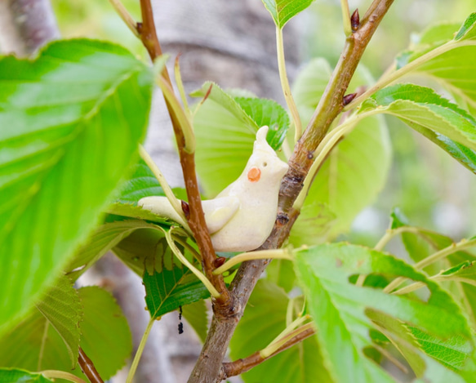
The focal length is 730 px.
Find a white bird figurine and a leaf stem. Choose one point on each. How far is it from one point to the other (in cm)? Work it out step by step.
White bird figurine: pixel (239, 202), depth: about 21.9 cm
Leaf stem: pixel (286, 85), depth: about 23.1 cm
Offset across the image: about 4.0 cm
Depth offset = 23.1 - 21.9 = 1.2 cm
Total distance = sqrt(offset across the image^2 + depth offset^2) = sqrt(4.0^2 + 1.2^2) = 4.2 cm
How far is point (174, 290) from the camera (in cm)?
24.5
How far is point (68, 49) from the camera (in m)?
0.177
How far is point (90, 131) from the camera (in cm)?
17.0
